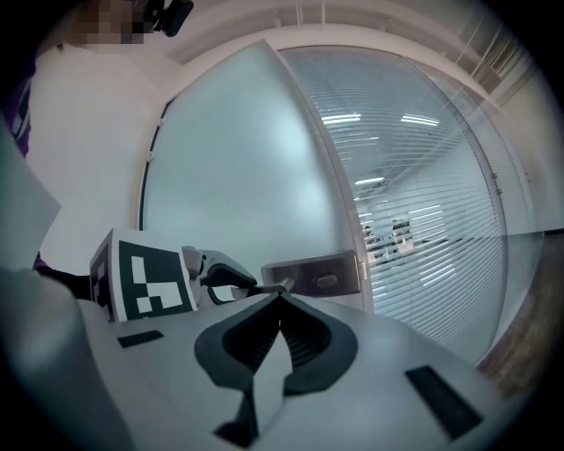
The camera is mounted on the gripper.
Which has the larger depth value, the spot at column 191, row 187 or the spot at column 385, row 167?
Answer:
The spot at column 191, row 187 is the more distant one.
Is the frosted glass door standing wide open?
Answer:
No, the frosted glass door looks closed or nearly closed.
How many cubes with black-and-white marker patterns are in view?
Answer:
One.
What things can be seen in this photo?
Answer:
A frosted glass door with a metal handle plate, a glass panel with blinds, white walls, ceiling lights, a black-and-white marker cube and parts of a gripper.
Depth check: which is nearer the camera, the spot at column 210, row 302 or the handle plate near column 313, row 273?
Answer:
The closer one is the spot at column 210, row 302.
